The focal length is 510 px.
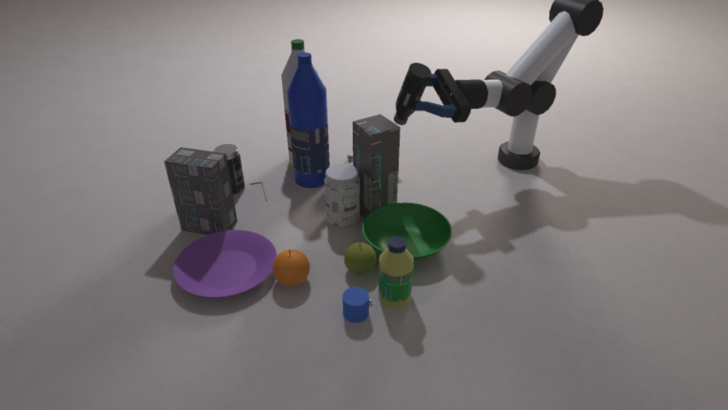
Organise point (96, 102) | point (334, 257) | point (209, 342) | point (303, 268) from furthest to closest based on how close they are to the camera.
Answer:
point (96, 102) > point (334, 257) > point (303, 268) > point (209, 342)

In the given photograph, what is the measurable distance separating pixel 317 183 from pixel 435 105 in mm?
351

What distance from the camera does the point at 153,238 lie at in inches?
42.55

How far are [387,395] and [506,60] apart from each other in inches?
61.64

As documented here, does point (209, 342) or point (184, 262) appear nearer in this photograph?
point (209, 342)

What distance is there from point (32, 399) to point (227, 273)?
356mm

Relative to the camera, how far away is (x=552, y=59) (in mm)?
1163

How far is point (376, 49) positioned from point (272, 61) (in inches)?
16.87

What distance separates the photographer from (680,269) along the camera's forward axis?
100.2cm

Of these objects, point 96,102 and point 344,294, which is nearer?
point 344,294

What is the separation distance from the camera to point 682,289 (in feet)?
3.142

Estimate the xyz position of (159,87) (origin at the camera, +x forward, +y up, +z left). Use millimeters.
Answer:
(1763, 402, 700)

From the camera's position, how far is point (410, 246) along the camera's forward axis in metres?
1.053

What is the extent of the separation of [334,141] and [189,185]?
0.512 m

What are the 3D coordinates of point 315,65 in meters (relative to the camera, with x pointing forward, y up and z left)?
(1.941, 0.526, 0.182)

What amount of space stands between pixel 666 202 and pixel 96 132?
1.516 meters

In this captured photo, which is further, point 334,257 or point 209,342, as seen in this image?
point 334,257

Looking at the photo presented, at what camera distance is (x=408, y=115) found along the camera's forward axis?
1.086 m

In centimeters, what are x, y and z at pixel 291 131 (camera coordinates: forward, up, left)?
(118.1, 16.9, 16.7)

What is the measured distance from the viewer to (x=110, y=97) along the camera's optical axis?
169.4 cm

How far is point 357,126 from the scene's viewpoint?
1.036 metres

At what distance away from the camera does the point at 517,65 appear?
114.9 cm

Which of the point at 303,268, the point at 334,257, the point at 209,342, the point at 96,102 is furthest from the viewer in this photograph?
the point at 96,102
